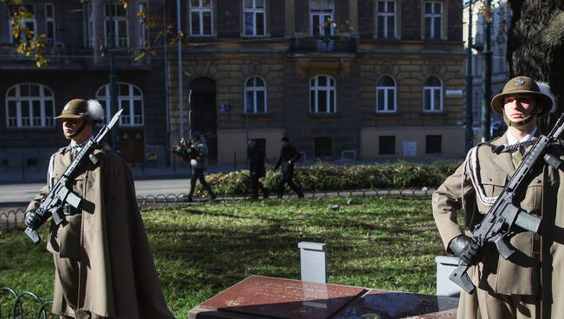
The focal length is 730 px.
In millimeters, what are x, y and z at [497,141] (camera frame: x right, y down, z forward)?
(1236, -102, 4097)

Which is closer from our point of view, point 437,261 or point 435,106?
point 437,261

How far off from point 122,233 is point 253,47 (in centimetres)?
2900

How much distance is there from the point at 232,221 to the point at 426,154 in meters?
23.9

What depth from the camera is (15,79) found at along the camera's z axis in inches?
1299

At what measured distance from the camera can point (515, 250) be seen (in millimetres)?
3838

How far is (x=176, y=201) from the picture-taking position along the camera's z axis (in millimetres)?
17470

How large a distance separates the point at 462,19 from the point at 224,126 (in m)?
12.9

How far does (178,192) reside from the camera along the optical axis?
22.7 m

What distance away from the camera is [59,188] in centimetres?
556

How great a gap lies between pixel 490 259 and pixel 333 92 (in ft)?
102

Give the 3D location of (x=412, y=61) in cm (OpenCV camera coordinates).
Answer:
(636, -476, 3506)

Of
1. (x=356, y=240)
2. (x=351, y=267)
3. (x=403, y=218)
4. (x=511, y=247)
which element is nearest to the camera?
(x=511, y=247)

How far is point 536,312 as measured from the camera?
386 centimetres

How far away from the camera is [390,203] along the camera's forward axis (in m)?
15.5

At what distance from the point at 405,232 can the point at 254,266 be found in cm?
331

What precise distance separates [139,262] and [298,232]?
21.3 feet

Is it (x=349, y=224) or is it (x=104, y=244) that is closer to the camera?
(x=104, y=244)

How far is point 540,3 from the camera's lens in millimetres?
9609

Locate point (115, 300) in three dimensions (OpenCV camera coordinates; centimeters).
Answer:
(-120, 103, 539)

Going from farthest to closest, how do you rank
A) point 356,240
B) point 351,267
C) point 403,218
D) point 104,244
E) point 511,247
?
1. point 403,218
2. point 356,240
3. point 351,267
4. point 104,244
5. point 511,247

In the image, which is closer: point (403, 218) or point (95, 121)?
point (95, 121)

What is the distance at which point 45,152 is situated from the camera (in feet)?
109
